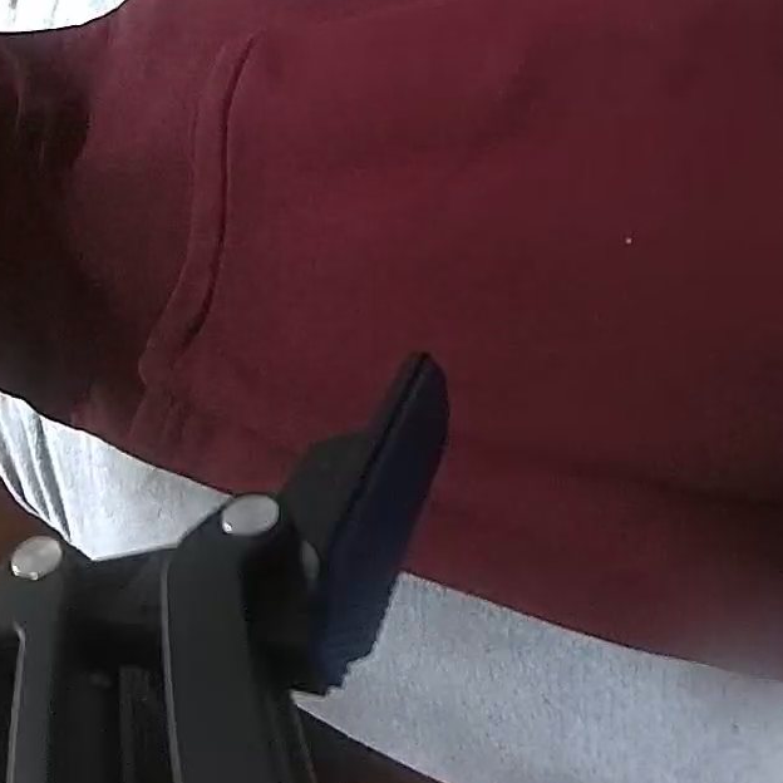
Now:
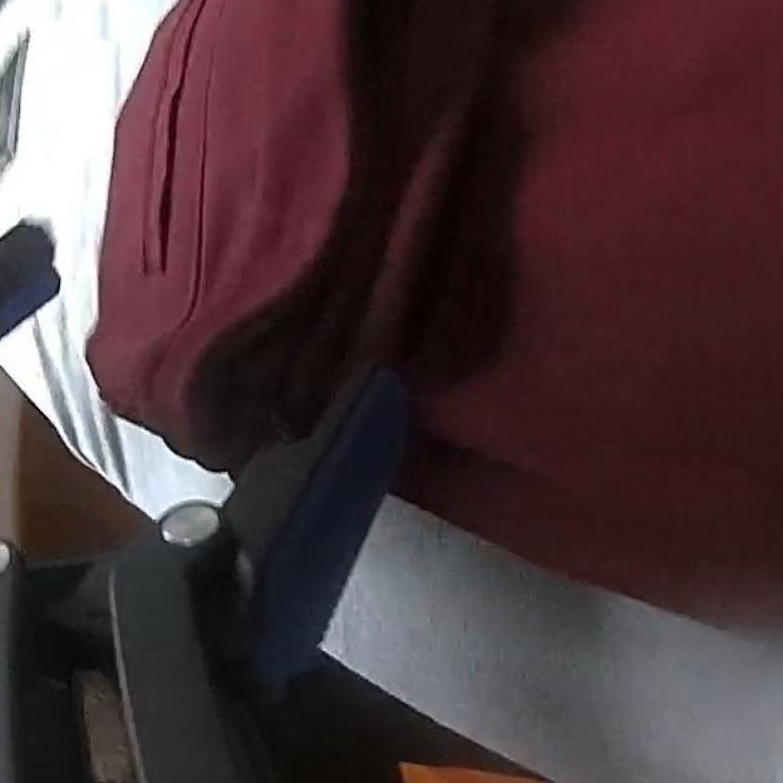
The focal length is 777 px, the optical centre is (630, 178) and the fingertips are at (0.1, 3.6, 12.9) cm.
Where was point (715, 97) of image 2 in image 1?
[513, 121]
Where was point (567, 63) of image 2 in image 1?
[389, 94]
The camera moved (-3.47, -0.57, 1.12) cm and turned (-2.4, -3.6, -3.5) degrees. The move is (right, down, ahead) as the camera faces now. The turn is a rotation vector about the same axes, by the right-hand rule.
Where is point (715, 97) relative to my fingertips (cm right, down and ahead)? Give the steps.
Same point in image 1: (513, 121)
Lens distortion: small
With the camera's turn undone = (513, 121) rotated by (2.4, 3.6, 3.5) degrees = (567, 83)
Shift in x = 567 - 715 = -148 px
Pixels from centre = 567 - 630 = -63 px
Depth = (focal length * move right - pixels from centre * move ahead) / shift = (777 * (-3.47) - (-63) * 1.12) / (-148) = (-2696.19 - (-70.56)) / (-148) = -2625.63 / (-148) = 17.7 cm
Right of the camera = (x - centre x) * depth / focal length = (715 - 630) * 17.7 / 777 = 1.9 cm
Down from the camera = (y - centre y) * depth / focal length = (97 - 178) * 17.7 / 777 = -1.8 cm
From the fingertips = (right, down, depth) - fingertips = (1.9, -1.8, 17.7) - (0.1, 3.6, 12.9) = (1.8, -5.4, 4.8) cm
If I closed now, would that point be between the fingertips? no
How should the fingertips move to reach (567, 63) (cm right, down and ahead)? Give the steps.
Same point in image 1: (389, 94)
Lens distortion: too large to triangulate
Estimated depth: about 20.1 cm
Right of the camera = (x - centre x) * depth / focal length = (567 - 630) * 20.1 / 777 = -1.6 cm
Down from the camera = (y - centre y) * depth / focal length = (63 - 178) * 20.1 / 777 = -3.0 cm
From the fingertips = (right, down, depth) - fingertips = (-1.6, -3.0, 20.1) - (0.1, 3.6, 12.9) = (-1.7, -6.6, 7.2) cm
If I closed now, would that point be between the fingertips? no
